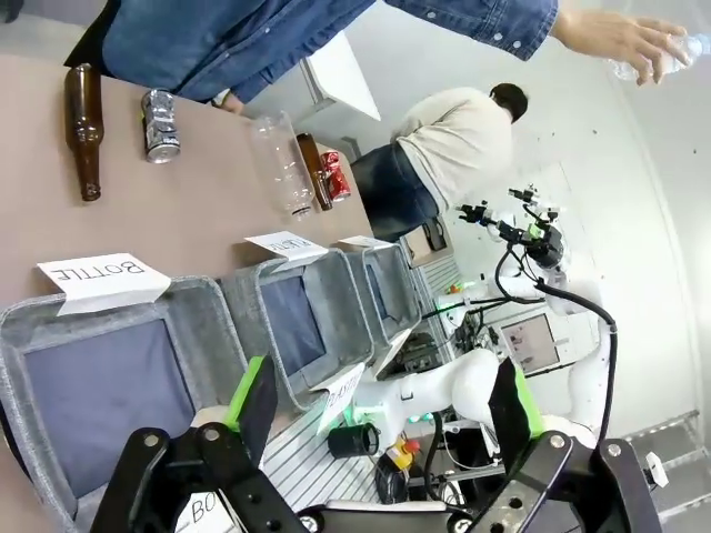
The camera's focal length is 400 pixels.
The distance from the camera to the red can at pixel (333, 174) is 103.3 centimeters.
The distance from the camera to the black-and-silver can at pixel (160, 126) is 52.4 centimeters.
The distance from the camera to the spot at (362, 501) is 95.5 centimeters.
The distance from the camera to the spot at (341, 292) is 79.5 centimeters.
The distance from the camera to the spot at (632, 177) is 265.9 centimeters.
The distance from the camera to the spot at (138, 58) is 56.3 centimeters.
